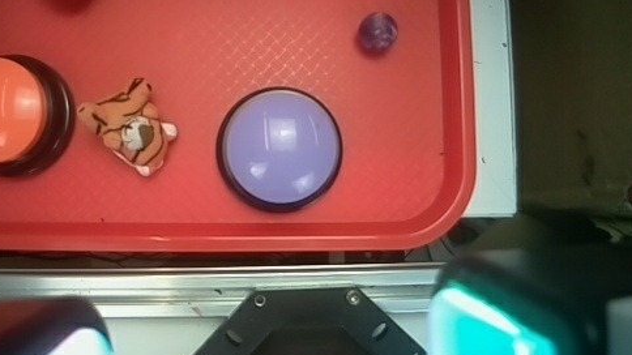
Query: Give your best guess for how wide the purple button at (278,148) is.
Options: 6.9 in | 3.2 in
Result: 3.2 in
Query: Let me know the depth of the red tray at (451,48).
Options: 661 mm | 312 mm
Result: 312 mm
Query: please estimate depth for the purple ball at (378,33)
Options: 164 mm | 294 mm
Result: 294 mm
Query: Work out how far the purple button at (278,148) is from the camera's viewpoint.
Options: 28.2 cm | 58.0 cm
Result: 28.2 cm
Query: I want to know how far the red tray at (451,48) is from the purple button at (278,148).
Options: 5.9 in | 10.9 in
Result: 5.9 in
